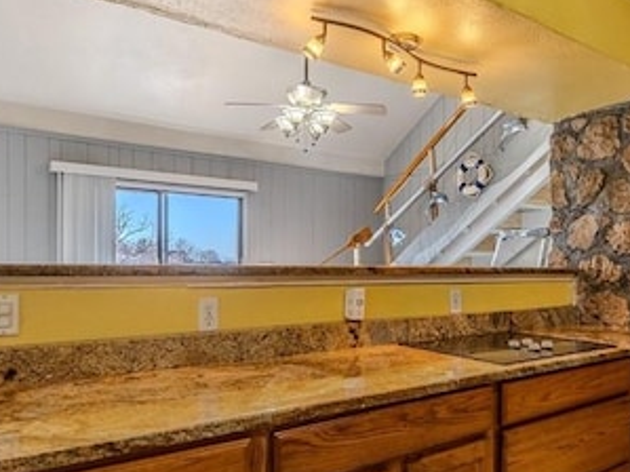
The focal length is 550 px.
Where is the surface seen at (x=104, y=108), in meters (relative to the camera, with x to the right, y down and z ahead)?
(-2.00, -1.20, 5.46)

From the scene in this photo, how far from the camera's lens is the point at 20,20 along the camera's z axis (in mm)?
4413

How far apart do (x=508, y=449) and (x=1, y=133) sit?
5131 mm

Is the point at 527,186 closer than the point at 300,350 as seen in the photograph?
No

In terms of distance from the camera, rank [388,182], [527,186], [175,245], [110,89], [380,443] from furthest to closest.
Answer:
[388,182], [175,245], [110,89], [527,186], [380,443]

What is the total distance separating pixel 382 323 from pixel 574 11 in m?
1.42

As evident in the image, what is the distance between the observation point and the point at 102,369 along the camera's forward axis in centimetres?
161

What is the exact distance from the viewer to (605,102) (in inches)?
110

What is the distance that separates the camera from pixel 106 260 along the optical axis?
18.2 feet

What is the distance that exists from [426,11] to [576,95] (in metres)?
1.22

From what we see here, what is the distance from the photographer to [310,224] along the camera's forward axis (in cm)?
699

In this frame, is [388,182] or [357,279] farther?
[388,182]

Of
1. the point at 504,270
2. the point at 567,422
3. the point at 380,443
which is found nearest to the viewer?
the point at 380,443

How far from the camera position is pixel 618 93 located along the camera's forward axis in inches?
105

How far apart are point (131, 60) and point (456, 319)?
12.8 ft

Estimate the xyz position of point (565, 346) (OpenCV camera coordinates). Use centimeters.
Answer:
(106, 47, 224)

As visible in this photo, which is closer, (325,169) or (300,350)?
(300,350)

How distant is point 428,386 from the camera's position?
148 centimetres

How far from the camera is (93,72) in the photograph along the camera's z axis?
5023 mm

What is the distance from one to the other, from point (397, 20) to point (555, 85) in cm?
102

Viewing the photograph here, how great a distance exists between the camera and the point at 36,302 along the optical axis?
1565 millimetres

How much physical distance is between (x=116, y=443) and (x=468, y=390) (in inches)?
39.8

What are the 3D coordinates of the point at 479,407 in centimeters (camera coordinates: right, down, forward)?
(50, 53, 162)
